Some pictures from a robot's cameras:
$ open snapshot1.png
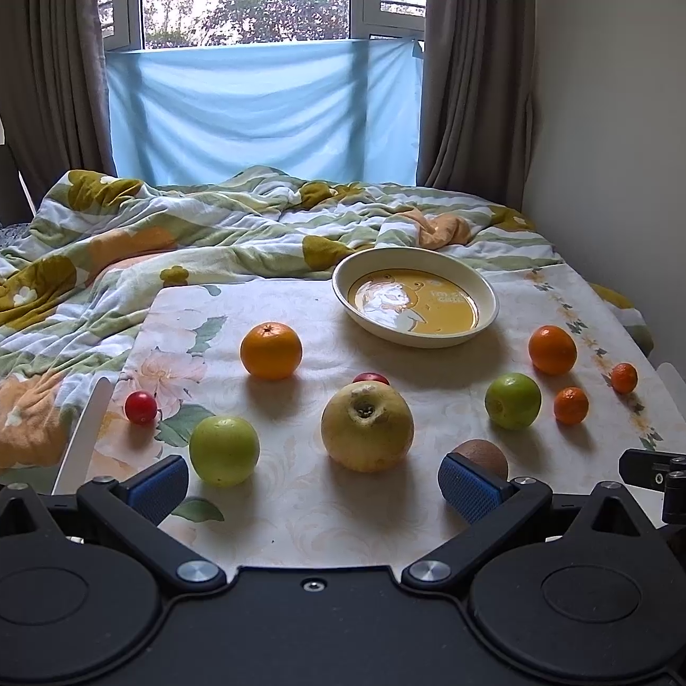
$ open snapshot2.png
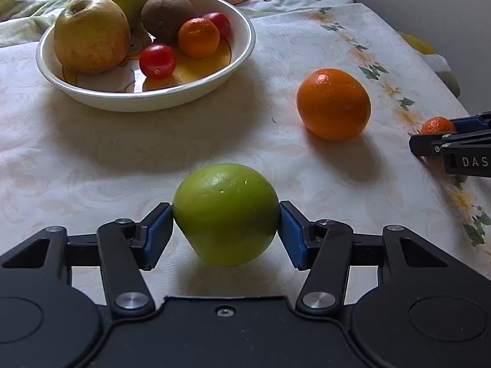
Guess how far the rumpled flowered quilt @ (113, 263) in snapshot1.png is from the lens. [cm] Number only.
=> 87.8
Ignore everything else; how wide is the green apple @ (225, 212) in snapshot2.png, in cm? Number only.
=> 4.3
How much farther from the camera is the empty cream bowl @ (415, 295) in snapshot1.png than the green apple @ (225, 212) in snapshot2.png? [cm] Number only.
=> 35.2
